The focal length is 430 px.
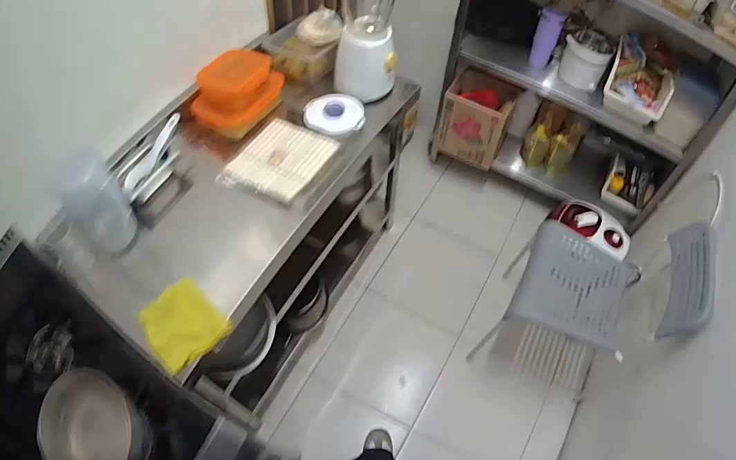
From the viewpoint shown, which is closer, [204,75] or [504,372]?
[204,75]

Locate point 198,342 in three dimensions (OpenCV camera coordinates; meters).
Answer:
(-0.313, 0.200, 0.710)

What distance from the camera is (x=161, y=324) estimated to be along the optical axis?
2.369 feet

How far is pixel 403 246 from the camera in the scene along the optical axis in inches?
68.25

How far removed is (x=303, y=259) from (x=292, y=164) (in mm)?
313

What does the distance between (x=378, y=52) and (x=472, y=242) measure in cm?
96.0

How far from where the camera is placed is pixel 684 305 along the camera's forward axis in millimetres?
833

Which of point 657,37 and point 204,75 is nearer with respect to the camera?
point 204,75

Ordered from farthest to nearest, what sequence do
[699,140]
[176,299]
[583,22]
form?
[583,22]
[699,140]
[176,299]

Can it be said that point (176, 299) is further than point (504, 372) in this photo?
No

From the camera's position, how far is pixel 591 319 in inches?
43.06

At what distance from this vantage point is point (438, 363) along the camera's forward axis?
147.8 cm

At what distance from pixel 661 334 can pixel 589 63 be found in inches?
38.43

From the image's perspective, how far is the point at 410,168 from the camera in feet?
6.39

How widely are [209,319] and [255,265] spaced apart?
0.597 feet

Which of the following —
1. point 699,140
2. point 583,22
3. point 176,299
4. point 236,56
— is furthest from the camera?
point 583,22

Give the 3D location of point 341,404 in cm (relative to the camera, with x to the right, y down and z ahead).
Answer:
(-10.4, 59.1, 135.8)

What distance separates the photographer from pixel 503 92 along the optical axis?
1611 millimetres

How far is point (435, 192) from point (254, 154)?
3.505ft

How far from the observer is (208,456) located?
1.914 ft

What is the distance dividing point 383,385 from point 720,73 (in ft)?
5.67

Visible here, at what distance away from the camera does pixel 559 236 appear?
1.27m

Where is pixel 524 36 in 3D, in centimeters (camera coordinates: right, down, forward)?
(82.6, -106.9, 203.1)
